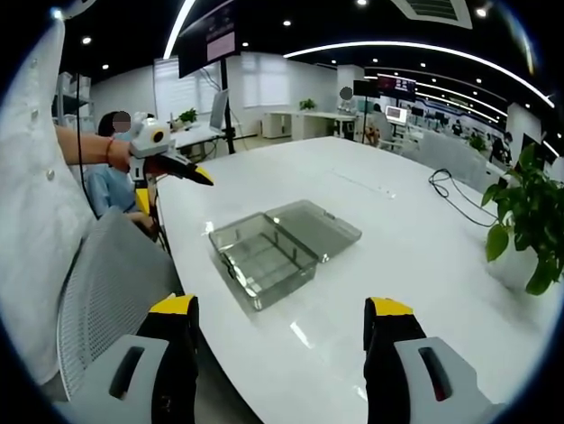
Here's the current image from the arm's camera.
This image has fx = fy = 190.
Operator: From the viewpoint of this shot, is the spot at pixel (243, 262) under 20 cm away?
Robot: Nope.
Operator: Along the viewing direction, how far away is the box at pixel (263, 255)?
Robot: About 33.4 cm.
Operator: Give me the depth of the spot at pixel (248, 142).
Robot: About 443.9 cm.
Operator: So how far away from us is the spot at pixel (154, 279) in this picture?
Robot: About 24.5 cm.
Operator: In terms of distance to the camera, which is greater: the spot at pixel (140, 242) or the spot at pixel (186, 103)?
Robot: The spot at pixel (186, 103).
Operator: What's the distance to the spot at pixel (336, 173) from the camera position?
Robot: About 67.1 cm.
